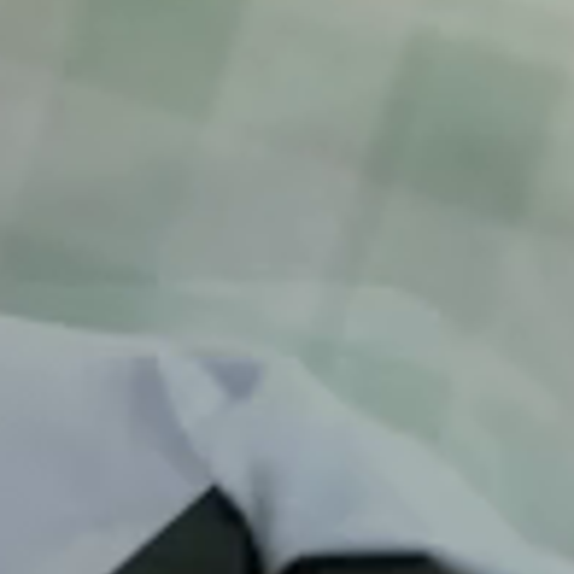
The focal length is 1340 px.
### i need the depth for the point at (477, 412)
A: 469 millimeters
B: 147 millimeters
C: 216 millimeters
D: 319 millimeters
D: 319 millimeters

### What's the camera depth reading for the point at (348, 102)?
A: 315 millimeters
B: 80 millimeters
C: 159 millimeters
A: 315 millimeters

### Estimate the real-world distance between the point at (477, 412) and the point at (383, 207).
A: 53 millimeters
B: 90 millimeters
A: 53 millimeters

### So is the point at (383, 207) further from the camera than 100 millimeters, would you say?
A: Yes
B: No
A: Yes

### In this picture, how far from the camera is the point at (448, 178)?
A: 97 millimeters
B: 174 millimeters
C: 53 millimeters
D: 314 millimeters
D: 314 millimeters

